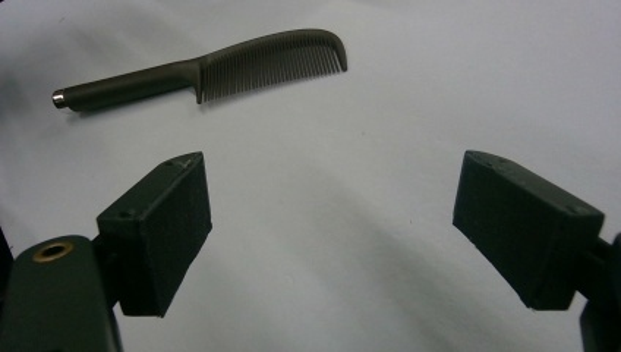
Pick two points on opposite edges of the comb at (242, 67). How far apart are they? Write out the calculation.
Actual size: about 20.9 cm
Edge pixels: (70, 109), (343, 44)
Size in the image = sqrt((343 - 70)^2 + (109 - 44)^2) = 281 px
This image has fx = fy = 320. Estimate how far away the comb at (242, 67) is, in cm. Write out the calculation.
Distance from the camera = focal length * actual size / size in the image = 320 * 20.9 / 281 = 23.8 cm
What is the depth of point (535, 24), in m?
0.199
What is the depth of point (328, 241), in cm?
15.2
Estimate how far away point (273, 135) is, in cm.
19.6
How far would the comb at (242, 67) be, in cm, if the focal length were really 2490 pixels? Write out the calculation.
Distance from the camera = focal length * actual size / size in the image = 2490 * 20.9 / 281 = 185.2 cm
